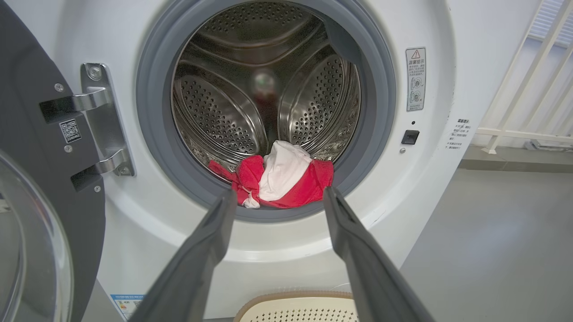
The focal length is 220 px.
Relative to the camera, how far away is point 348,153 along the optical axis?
0.356 m

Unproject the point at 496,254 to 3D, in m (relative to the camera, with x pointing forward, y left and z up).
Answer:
(0.702, -0.718, -0.335)

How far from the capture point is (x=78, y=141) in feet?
0.668

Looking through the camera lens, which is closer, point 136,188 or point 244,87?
point 136,188

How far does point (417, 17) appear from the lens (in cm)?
23.3

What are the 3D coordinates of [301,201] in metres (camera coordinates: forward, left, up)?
(0.347, -0.027, -0.073)

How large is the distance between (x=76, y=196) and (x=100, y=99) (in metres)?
0.102

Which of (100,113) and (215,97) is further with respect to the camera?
(215,97)

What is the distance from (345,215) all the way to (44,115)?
247 mm

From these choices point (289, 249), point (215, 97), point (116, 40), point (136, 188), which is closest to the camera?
point (116, 40)

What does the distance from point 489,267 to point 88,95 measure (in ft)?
3.411

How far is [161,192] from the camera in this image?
1.007ft

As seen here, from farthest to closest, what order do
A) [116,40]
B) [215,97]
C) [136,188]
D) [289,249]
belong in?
[215,97], [289,249], [136,188], [116,40]

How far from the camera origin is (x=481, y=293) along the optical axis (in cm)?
57.8

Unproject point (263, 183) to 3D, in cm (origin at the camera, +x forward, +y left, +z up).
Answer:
(37.9, 3.7, -4.8)

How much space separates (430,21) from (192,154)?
1.190 ft

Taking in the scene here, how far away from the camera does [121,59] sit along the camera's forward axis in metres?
0.220

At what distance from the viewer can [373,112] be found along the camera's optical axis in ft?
0.971

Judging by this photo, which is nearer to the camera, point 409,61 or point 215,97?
point 409,61

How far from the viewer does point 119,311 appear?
0.409 meters

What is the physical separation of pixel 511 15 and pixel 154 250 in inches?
22.19

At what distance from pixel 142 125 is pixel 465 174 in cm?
148.5

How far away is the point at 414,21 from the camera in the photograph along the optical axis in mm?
235
